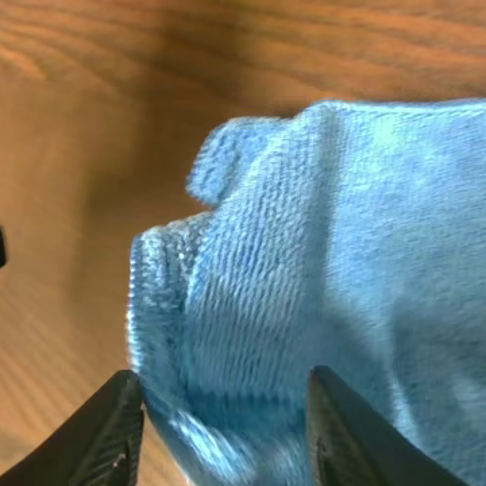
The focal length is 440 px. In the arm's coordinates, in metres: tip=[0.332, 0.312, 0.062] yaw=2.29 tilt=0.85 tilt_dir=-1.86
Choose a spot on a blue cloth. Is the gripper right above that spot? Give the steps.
Blue cloth: at (416, 250)
Where the gripper would land: (280, 392)
Offset right in the image ~ 0.037 m
Offset up in the image ~ 0.041 m
Image right, in the arm's axes = (cos(yaw), sin(yaw)) = (cos(2.29), sin(2.29)) = (-0.659, 0.752)
Image up, in the arm's axes = (-sin(yaw), cos(yaw)) = (-0.752, -0.659)
Move = offset right * image right + offset up * image up = 0.037 * (-0.659, 0.752) + 0.041 * (-0.752, -0.659) = (-0.055, 0.001) m
New position = tip + move = (0.332, 0.312) + (-0.055, 0.001) = (0.277, 0.313) m
Distance to move = sqrt((-0.055)**2 + 0.001**2) = 0.055 m
Lined up (within 0.02 m)? 0.055 >= 0.02, so no
